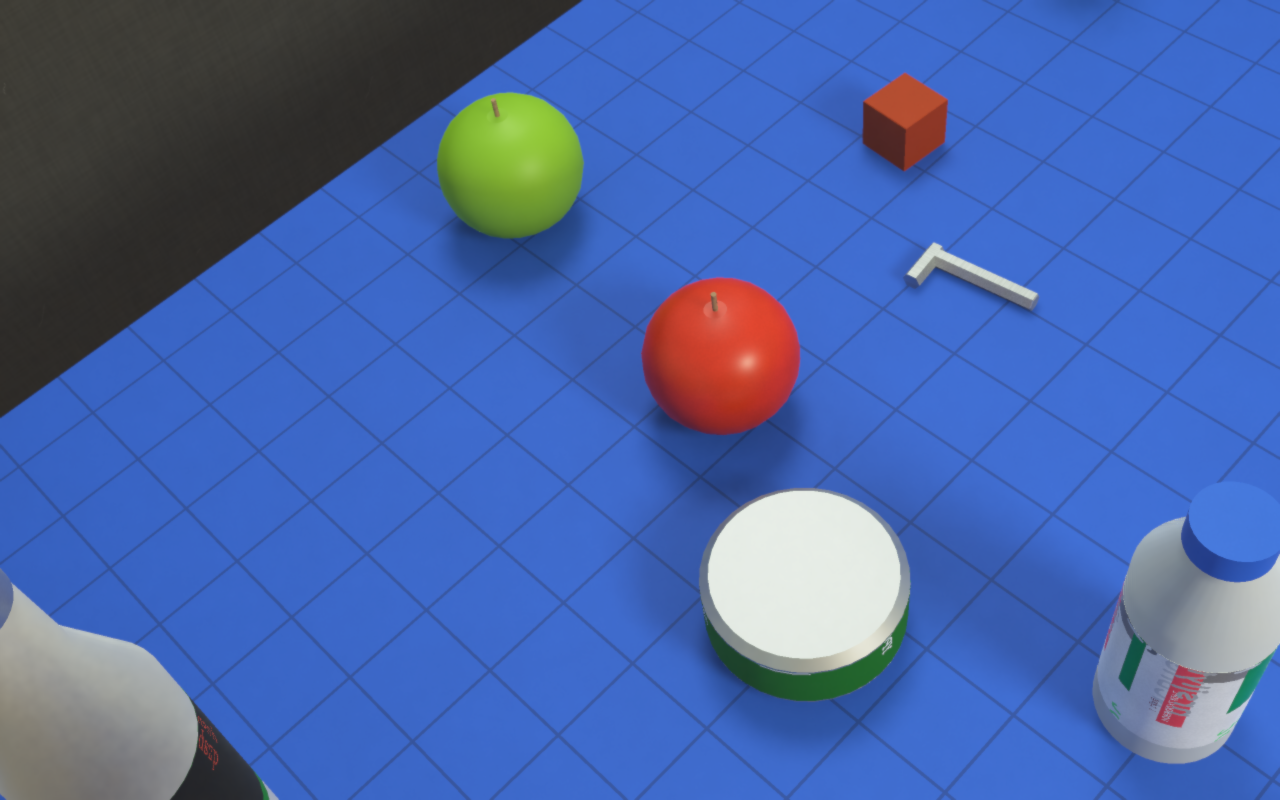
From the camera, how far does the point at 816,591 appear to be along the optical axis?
564 millimetres

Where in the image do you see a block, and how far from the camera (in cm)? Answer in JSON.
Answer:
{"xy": [904, 121], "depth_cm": 72.2}

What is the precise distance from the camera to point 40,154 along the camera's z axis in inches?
41.55

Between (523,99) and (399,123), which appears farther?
(399,123)

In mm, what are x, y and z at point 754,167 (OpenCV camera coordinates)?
(61, -124, 758)

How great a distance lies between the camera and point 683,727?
574 mm

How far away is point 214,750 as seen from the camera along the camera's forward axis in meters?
0.483

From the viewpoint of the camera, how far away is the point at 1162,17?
0.790 metres

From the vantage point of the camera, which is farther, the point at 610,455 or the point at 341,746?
the point at 610,455

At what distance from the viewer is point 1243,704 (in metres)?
0.512

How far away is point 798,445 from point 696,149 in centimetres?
20.4

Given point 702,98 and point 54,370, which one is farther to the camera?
point 54,370

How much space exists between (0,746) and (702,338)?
316 millimetres

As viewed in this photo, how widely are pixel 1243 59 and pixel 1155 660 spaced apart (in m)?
0.414

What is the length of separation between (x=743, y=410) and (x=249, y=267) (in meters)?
0.300

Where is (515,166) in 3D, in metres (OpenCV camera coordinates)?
(-0.061, -0.114, 0.695)

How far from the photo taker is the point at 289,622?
2.050 feet

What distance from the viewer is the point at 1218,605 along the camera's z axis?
0.461 meters

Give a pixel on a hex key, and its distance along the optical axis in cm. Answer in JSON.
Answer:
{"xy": [968, 275], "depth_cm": 68.8}
